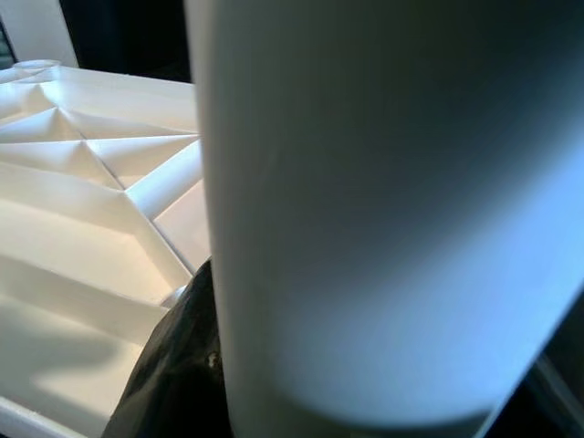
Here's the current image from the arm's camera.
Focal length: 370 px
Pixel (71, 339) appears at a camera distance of 16 cm.
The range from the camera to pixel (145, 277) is 19 cm.
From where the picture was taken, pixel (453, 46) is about 4 cm away.
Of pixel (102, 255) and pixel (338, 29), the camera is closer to pixel (338, 29).
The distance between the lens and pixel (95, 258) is 20 cm.
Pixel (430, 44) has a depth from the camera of 4 cm.
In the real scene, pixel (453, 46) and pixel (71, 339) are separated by 18 cm, point to point.
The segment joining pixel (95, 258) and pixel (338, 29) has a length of 21 cm.
